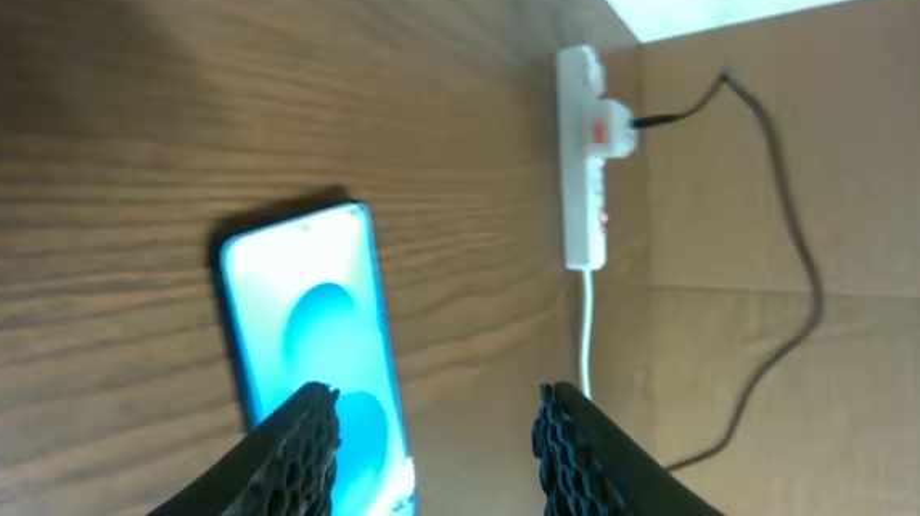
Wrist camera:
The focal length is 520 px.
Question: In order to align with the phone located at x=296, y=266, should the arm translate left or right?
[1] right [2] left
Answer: 2

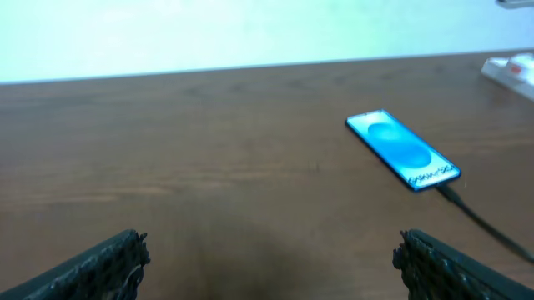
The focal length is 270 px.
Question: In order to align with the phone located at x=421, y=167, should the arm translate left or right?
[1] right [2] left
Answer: 1

